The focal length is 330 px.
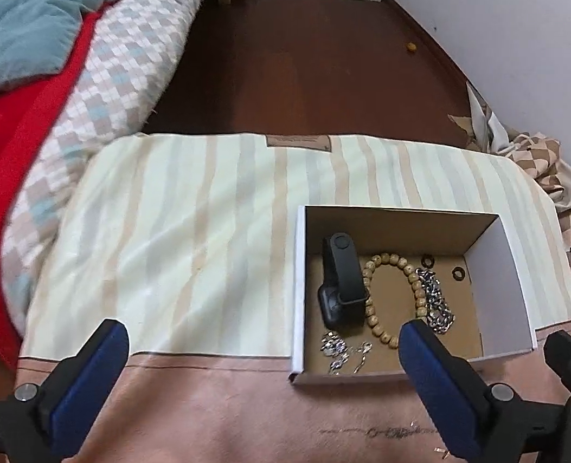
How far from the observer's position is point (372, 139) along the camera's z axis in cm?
38.5

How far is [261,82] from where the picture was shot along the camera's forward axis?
1.22 m

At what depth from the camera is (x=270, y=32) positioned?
1.48m

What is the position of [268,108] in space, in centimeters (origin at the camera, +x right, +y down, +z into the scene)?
(-5.6, -44.0, 112.7)

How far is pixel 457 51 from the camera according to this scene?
3.966ft

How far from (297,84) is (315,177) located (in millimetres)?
1017

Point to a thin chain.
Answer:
(390, 430)

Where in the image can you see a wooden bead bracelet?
[390, 297]

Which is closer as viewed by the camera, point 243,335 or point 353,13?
point 243,335

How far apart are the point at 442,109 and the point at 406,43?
587 mm

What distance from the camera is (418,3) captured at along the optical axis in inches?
56.30

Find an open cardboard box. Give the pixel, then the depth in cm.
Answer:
(506, 286), 22.9 cm

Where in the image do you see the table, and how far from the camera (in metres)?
[178, 237], 0.298 metres

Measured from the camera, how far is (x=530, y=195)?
1.112ft

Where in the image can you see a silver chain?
(436,299)

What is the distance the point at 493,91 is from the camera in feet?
3.38

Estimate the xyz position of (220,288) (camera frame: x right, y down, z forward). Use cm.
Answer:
(-5.2, 4.7, 26.4)

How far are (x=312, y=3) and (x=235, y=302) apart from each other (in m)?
2.12

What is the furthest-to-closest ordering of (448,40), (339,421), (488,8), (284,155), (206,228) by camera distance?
(448,40)
(488,8)
(284,155)
(206,228)
(339,421)

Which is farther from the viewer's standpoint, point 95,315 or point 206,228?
point 206,228

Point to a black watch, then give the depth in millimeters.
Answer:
[341,280], 234 millimeters

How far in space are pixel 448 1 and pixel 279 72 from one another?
91.6 cm

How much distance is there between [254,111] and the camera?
3.654 feet
